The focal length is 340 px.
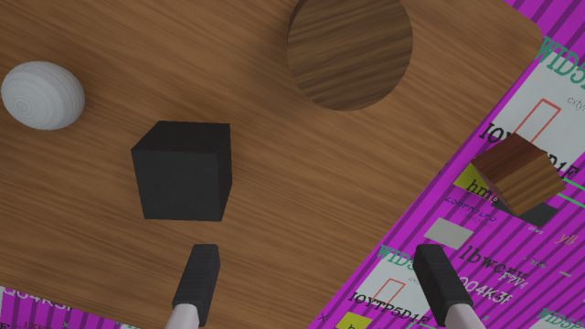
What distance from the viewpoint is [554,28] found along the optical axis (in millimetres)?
202

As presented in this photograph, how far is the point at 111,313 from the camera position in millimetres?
317

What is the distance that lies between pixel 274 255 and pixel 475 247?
0.556 feet

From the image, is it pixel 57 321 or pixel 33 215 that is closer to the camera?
pixel 33 215

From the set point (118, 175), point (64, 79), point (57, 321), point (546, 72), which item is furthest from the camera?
point (57, 321)

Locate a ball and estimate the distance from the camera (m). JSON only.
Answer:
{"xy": [43, 95], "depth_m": 0.182}

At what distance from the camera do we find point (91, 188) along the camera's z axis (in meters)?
0.253

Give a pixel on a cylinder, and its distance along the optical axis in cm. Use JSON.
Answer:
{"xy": [348, 50], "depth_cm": 14.9}

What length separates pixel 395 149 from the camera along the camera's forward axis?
239mm

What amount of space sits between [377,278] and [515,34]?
0.698 ft

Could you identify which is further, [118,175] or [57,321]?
[57,321]

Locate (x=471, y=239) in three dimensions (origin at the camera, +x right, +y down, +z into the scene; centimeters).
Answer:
(14.8, 6.3, 27.9)

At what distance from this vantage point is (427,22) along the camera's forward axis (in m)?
0.200

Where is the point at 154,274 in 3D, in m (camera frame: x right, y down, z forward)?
(-0.121, 0.097, 0.295)

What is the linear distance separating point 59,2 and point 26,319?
0.981ft

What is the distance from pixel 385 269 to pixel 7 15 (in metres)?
0.321

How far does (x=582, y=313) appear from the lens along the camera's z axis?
32.3cm

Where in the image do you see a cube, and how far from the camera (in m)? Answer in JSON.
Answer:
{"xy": [518, 174], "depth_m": 0.210}

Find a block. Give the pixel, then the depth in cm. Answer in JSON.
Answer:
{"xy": [184, 171], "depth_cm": 19.2}

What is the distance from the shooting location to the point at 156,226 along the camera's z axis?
27.0 cm

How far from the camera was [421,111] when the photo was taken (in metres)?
0.226
